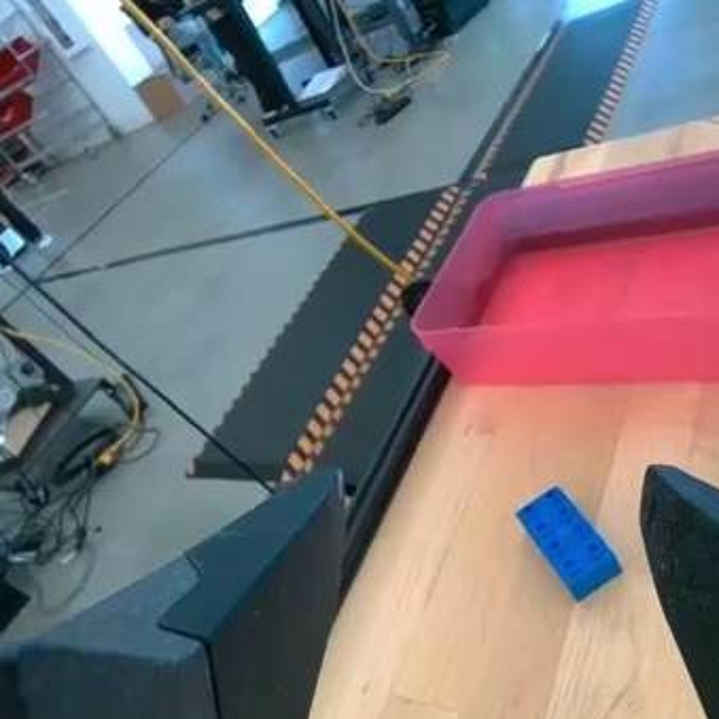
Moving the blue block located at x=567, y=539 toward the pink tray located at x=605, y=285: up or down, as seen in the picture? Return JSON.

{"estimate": "up"}

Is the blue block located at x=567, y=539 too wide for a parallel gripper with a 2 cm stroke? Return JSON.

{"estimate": true}

